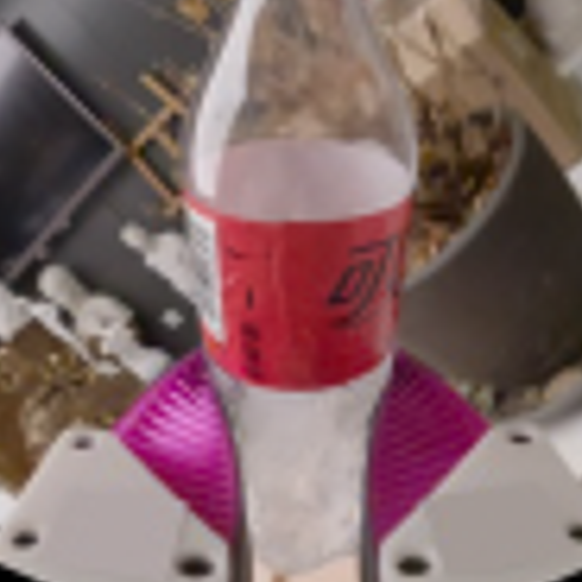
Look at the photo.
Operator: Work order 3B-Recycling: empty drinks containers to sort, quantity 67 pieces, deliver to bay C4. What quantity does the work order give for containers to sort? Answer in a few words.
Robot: 67 pieces
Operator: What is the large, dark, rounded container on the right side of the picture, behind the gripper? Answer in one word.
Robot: Pot
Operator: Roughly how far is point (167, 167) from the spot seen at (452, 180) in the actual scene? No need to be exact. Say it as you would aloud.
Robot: Two hundred thirty-seven centimetres
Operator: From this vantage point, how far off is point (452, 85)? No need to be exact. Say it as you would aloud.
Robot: Fifty-eight centimetres
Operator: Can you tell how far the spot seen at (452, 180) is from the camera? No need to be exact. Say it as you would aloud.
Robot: Forty-two centimetres
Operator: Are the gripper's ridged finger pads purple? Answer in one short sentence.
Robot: Yes, the ridged finger pads are purple.
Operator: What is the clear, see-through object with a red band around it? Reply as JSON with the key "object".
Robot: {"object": "bottle"}
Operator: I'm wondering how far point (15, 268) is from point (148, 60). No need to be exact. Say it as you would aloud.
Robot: One hundred forty-three centimetres
